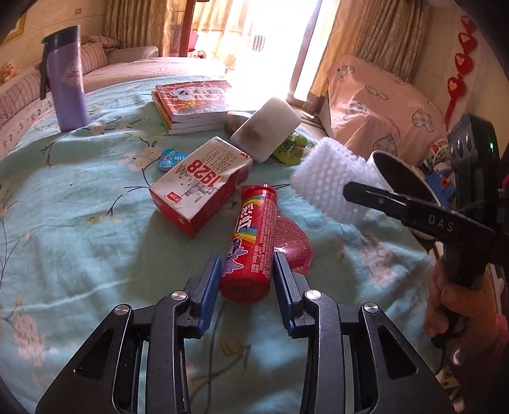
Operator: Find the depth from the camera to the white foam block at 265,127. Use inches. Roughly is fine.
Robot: 8 in
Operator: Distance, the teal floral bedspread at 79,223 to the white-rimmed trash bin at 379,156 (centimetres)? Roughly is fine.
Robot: 47 cm
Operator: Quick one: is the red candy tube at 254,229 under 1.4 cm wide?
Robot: no
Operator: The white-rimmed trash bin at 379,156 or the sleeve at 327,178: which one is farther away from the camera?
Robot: the white-rimmed trash bin
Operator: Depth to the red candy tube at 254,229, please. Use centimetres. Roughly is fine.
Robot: 12 cm
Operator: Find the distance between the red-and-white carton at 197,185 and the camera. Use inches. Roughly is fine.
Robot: 6 in
